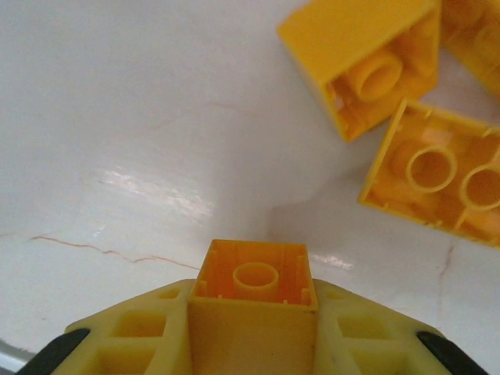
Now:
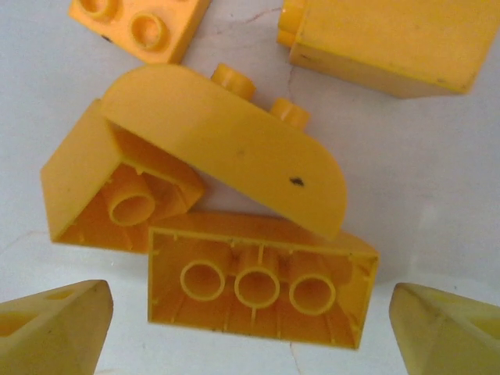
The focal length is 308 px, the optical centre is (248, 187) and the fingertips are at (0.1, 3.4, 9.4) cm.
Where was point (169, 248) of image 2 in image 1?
[412, 126]
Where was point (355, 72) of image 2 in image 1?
out of view
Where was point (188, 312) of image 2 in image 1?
[400, 202]
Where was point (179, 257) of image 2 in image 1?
[417, 140]
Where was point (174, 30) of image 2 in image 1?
out of view
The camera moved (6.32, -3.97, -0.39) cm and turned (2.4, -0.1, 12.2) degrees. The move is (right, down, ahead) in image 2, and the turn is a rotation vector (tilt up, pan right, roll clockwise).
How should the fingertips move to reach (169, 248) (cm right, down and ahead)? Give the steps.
Same point in image 1: (412, 126)
Lens distortion: small
Without the rotation = (412, 126) rotated by (-2.4, 0.1, -12.2) degrees = (396, 106)
Parallax in x = 396 − 169 = 227 px
Pixels from centre = 396 − 248 = 148 px
Depth = (focal length × move right − pixels from centre × move ahead) / parallax = (308 × 6.32 − 148 × (-0.39)) / 227 = (1946.56 − (-57.72)) / 227 = 2004.28 / 227 = 8.8 cm
Right of the camera = (x − centre x) × depth / focal length = (169 − 248) × 8.8 / 308 = -2.3 cm
Down from the camera = (y − centre y) × depth / focal length = (248 − 187) × 8.8 / 308 = 1.7 cm
Offset = (right, down, depth) − fingertips = (-2.3, 1.7, 8.8) − (0.1, 3.4, 9.4) = (-2.4, -1.7, -0.6) cm
Between the fingers? maybe
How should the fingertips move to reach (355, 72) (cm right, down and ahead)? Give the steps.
Same point in image 1: out of view, so can't triangulate
Depth by eye ≈ 7.6 cm
Right of the camera = (x − centre x) × depth / focal length = (355 − 248) × 7.6 / 308 = 2.6 cm
Down from the camera = (y − centre y) × depth / focal length = (72 − 187) × 7.6 / 308 = -2.8 cm
Offset = (right, down, depth) − fingertips = (2.6, -2.8, 7.6) − (0.1, 3.4, 9.4) = (2.5, -6.2, -1.8) cm
Between the fingers? no
